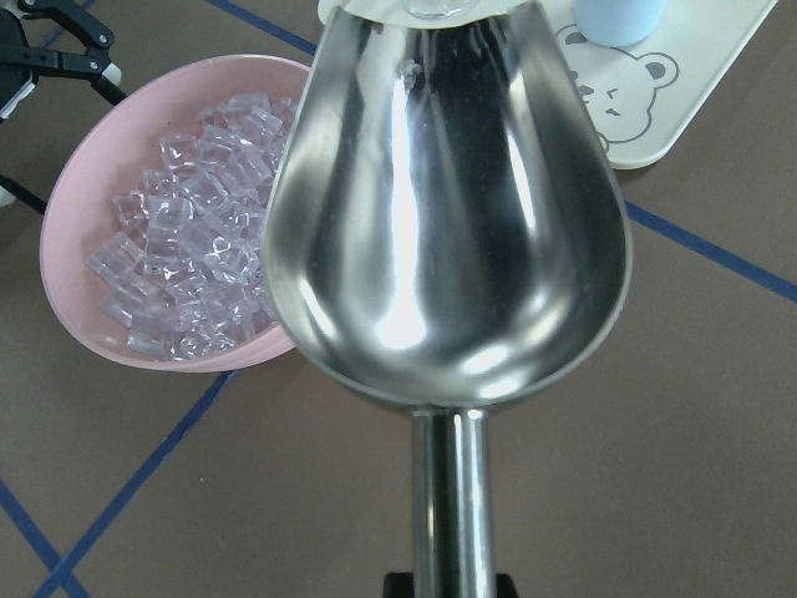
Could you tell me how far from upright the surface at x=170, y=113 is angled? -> 20 degrees.
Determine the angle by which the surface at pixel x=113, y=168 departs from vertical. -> 18 degrees.
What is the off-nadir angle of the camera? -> 25 degrees.
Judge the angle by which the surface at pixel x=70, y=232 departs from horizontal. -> 76 degrees.
